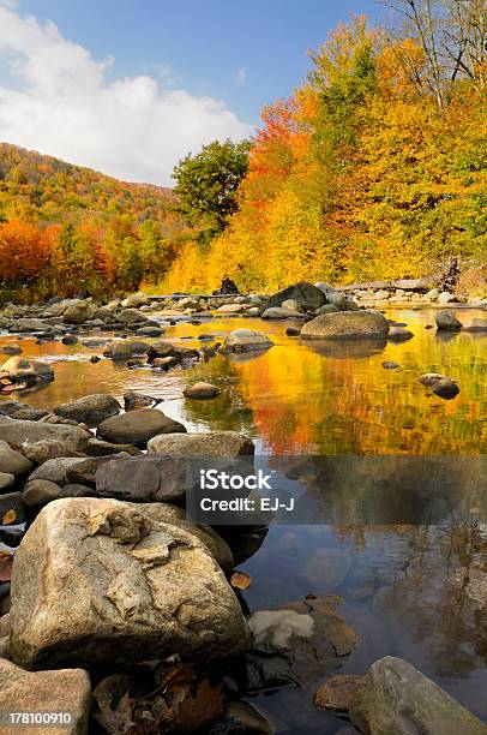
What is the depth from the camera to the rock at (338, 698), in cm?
230.7
